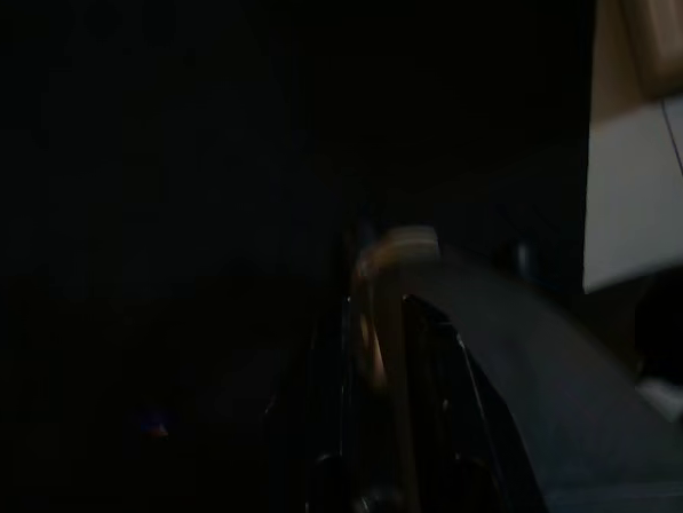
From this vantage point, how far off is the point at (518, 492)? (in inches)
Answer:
Looking through the camera, the point at (518, 492) is about 2.5 inches away.
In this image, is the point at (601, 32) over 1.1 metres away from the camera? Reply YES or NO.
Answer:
NO
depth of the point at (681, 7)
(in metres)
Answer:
The range from the camera to the point at (681, 7) is 0.591 metres.
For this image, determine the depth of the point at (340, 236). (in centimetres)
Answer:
Along the camera's viewing axis, the point at (340, 236) is 65.9 centimetres out.
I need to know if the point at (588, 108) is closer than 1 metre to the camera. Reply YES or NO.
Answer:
YES
